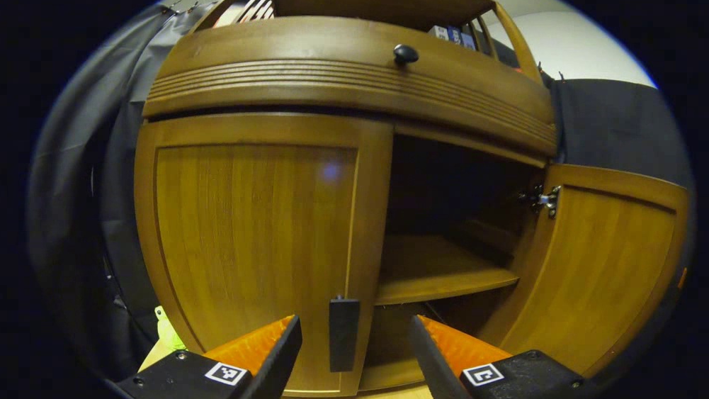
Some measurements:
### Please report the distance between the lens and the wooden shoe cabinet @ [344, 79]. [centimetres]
Roughly 18.8 centimetres from the viewpoint.

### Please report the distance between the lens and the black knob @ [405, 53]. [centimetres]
17.9 centimetres.

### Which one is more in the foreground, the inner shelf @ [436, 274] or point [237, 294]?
Pretty sure it's point [237, 294].

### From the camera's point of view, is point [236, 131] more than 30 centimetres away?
no

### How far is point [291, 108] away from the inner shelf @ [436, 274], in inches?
About 12.6 inches, straight-line.

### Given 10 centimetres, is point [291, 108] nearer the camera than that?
no

